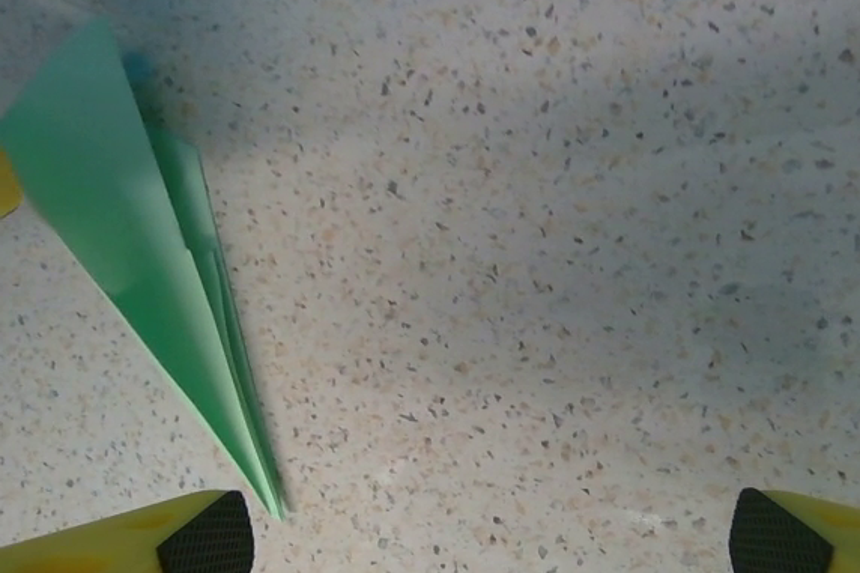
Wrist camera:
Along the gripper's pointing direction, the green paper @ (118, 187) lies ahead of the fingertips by 14.2 centimeters.
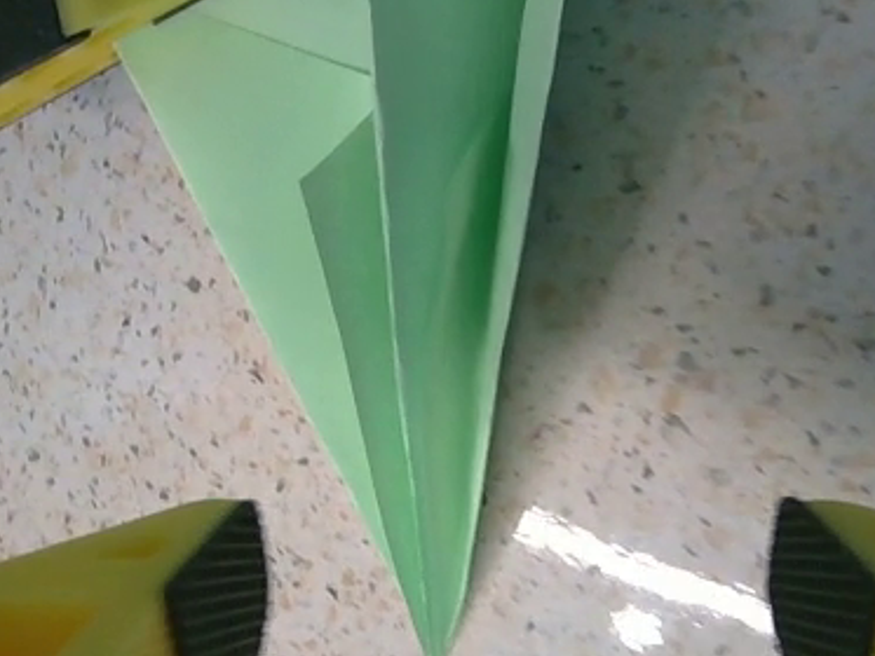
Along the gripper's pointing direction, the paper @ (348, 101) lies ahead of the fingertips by 7.4 centimeters.
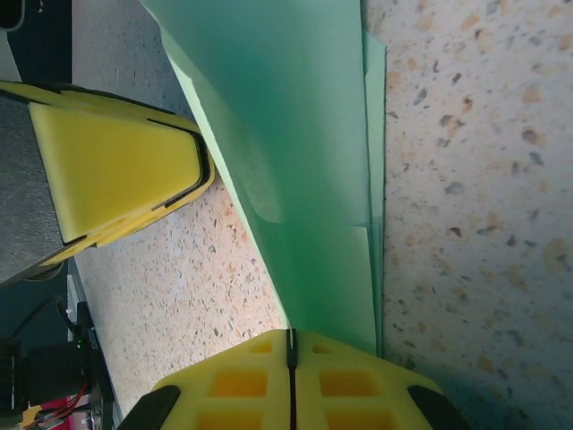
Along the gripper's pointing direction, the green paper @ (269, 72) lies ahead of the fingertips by 3.1 centimeters.
